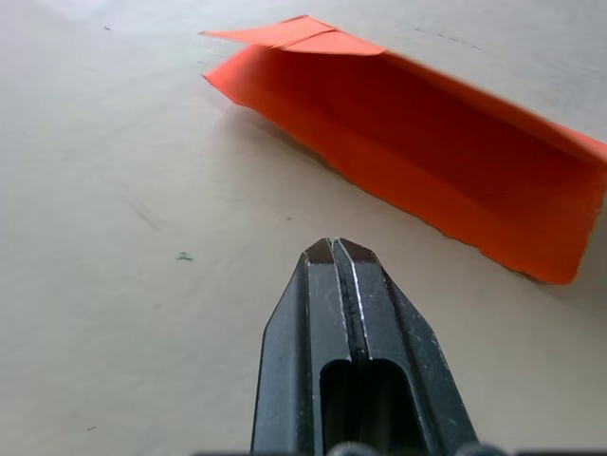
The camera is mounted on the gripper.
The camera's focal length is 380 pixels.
**Looking at this photo, would you say point (193, 424) is nearer to the camera than point (469, 236)?
a. No b. Yes**
b

**Looking at this photo, what's the depth of point (142, 335)?
a. 0.057 metres b. 0.107 metres**
b

**By what amount is point (458, 44) deeper than point (217, 129)?
a. 0.080 metres b. 0.038 metres**
b

**Let me know the depth of point (212, 175).
a. 0.137 metres b. 0.087 metres c. 0.216 metres**
a

**Camera-to-point (137, 390) range?
a. 0.098 metres b. 0.052 metres**
a

